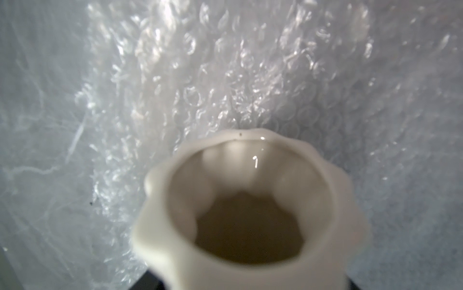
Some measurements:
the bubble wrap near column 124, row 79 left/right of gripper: left
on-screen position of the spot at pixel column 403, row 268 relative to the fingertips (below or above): below
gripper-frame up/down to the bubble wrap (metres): up by 0.08
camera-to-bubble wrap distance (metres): 0.08
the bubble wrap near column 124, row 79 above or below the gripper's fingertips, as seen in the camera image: above
